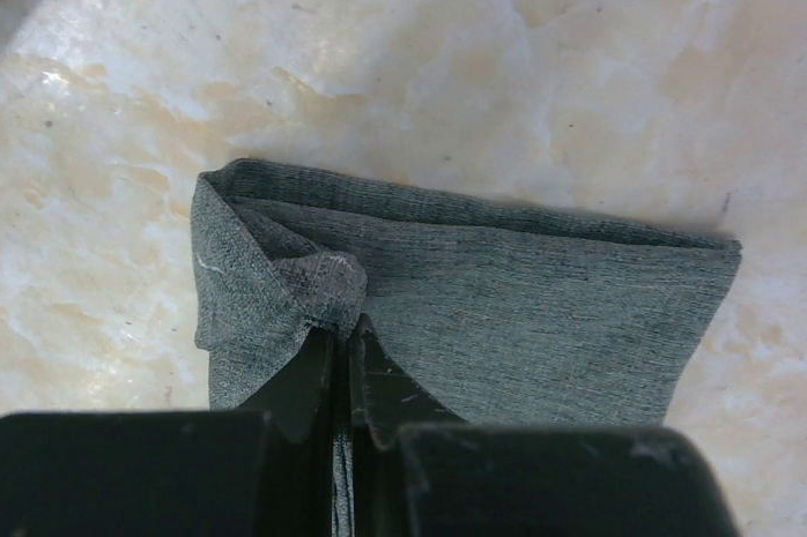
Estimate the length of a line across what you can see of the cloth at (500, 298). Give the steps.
Physical size: about 16.9 cm
Endpoints: (195, 281), (715, 310)
Size in pixels = sqrt((715 - 195)^2 + (310 - 281)^2) = 521 px
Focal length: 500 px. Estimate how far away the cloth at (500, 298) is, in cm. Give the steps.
Distance from the camera = focal length * physical size / size in pixels = 500 * 16.9 / 521 = 16.2 cm
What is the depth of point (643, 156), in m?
0.151
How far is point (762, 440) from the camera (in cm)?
19.6
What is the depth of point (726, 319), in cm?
17.3
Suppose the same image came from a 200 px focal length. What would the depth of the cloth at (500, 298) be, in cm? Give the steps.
Distance from the camera = focal length * physical size / size in pixels = 200 * 16.9 / 521 = 6.5 cm
